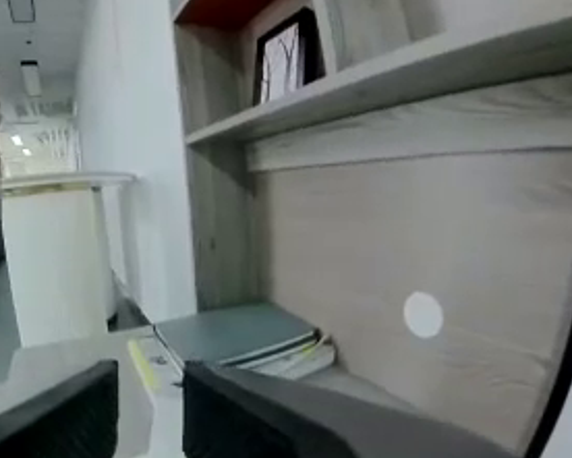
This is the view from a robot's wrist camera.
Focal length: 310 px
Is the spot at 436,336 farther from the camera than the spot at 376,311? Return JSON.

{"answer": false}

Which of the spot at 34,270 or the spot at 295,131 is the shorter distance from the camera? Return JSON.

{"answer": "spot at 295,131"}

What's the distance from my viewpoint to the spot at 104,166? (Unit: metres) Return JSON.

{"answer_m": 1.920}

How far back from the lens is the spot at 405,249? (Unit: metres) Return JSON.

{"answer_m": 0.365}

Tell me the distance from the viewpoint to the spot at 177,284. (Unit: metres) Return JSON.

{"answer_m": 0.964}

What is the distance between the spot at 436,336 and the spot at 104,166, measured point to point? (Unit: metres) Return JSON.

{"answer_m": 2.191}

